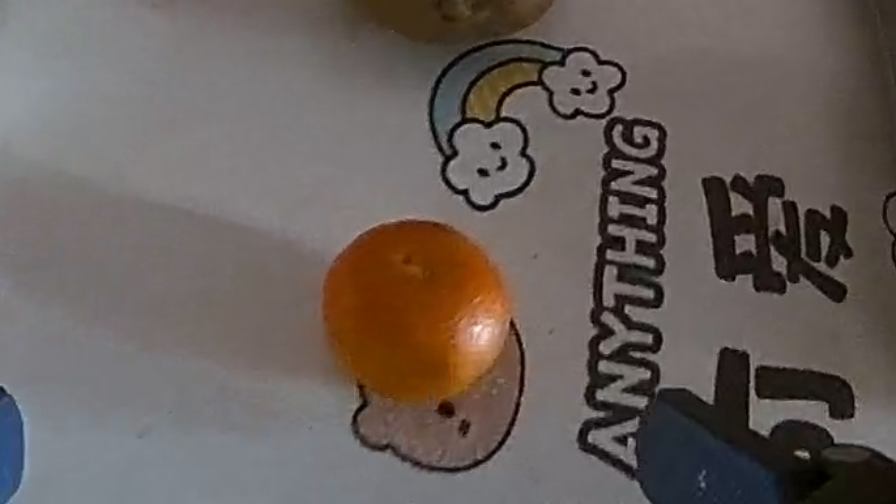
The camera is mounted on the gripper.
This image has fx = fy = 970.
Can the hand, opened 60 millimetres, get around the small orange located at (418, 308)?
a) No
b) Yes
b) Yes
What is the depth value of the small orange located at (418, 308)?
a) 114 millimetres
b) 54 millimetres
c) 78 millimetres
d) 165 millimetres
d) 165 millimetres
